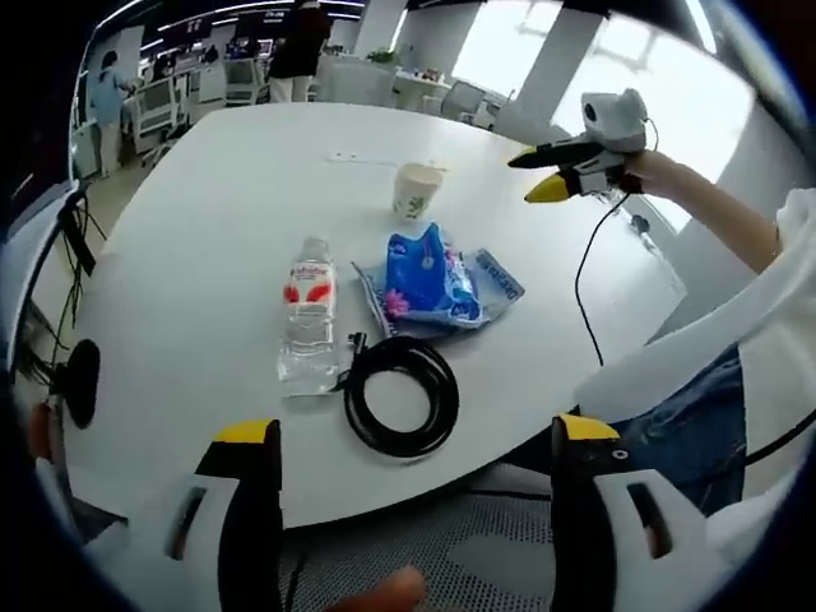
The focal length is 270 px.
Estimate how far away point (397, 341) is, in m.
0.256
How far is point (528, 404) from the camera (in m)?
0.279
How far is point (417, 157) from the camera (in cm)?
60.8
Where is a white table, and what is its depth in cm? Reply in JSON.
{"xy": [204, 244], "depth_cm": 27.6}
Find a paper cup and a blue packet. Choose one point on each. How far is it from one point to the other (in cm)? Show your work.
Paper cup: pixel (416, 191), depth: about 36.2 cm
Blue packet: pixel (434, 282), depth: about 30.0 cm
Gap across the image: about 13.7 cm
Depth gap = 36.2 - 30.0 = 6.2 cm
Distance = sqrt(gap across the image^2 + depth gap^2) = sqrt(13.7^2 + 6.2^2) = 15.0 cm
